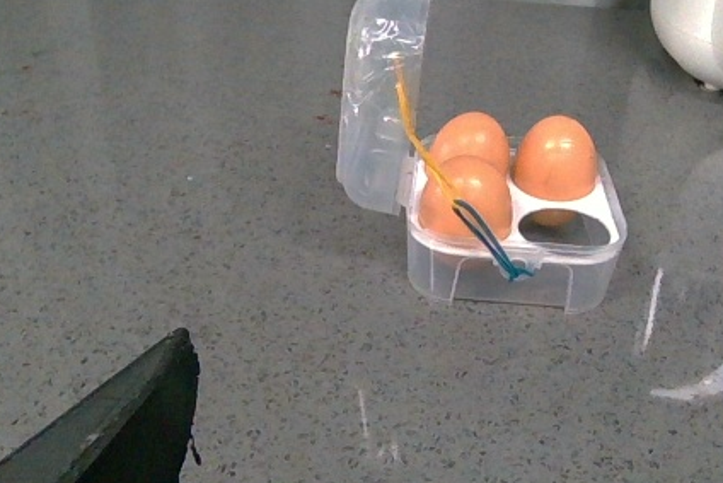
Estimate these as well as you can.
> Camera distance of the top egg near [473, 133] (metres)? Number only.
0.330
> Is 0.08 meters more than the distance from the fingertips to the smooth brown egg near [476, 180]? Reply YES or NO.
NO
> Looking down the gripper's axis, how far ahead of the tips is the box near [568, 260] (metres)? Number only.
0.167
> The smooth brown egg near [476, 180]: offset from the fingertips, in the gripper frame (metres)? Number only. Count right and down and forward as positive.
[0.019, 0.067, 0.186]
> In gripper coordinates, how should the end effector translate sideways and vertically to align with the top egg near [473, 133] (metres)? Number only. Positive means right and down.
[0.021, 0.063]
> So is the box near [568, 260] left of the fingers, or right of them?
right
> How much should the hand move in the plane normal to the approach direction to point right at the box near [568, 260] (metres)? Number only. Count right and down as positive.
[0.059, 0.096]
